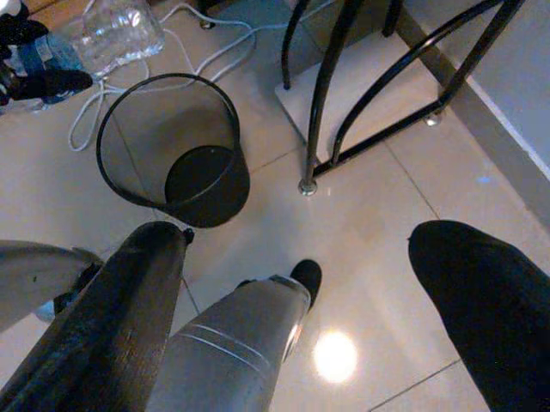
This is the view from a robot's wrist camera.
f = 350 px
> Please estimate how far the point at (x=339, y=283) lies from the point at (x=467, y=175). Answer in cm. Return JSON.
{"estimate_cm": 36}
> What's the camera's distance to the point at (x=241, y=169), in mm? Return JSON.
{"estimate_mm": 622}
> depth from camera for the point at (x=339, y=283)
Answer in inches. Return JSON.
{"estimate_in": 28}
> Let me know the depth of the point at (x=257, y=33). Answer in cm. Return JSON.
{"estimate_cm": 88}
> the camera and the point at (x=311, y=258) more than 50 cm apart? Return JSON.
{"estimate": true}
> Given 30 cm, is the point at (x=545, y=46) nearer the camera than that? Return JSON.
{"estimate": false}
